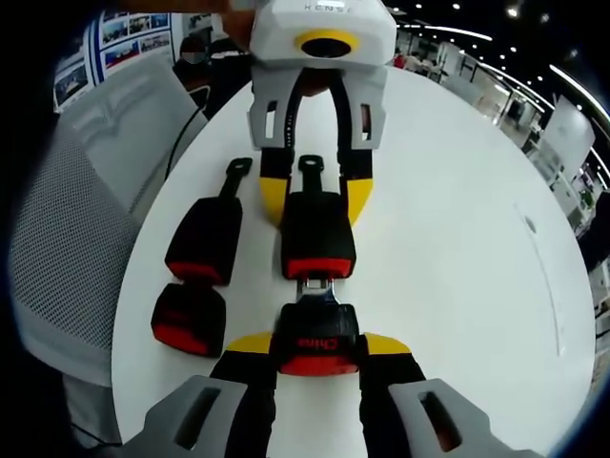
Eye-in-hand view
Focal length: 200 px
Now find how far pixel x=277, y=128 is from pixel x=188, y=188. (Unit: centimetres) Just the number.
15.7
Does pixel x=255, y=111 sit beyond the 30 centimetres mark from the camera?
nope
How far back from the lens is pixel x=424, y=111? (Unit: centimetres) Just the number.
42.4
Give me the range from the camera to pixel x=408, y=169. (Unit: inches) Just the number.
9.9
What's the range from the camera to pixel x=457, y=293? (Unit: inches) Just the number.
6.1
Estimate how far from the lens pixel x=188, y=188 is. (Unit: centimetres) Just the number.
21.4
